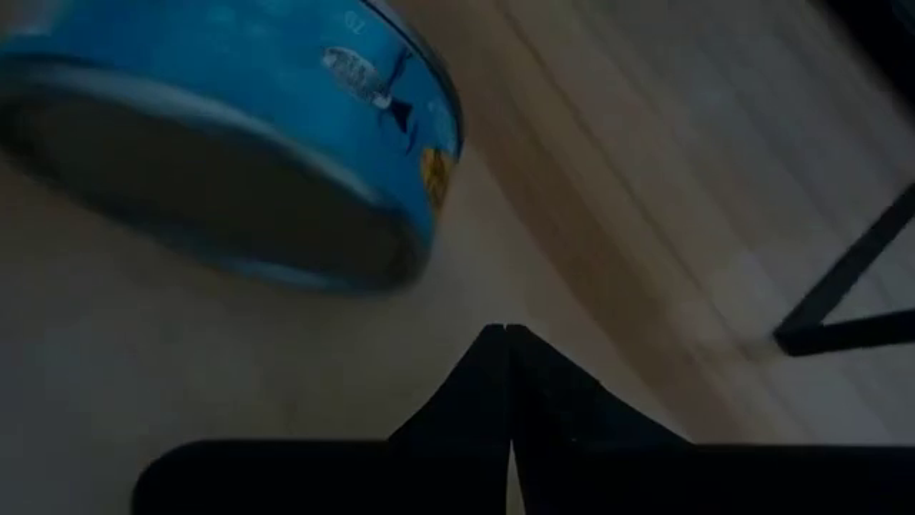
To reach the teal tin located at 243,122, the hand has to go left.
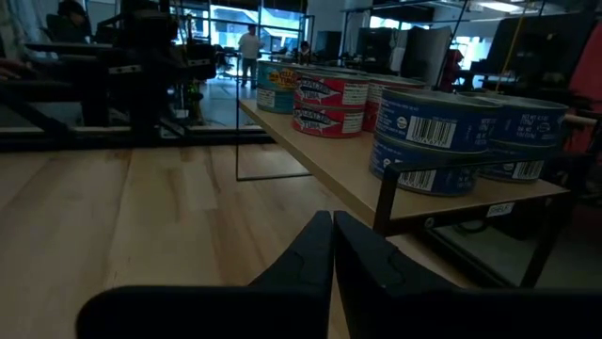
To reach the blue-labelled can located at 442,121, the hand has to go right.
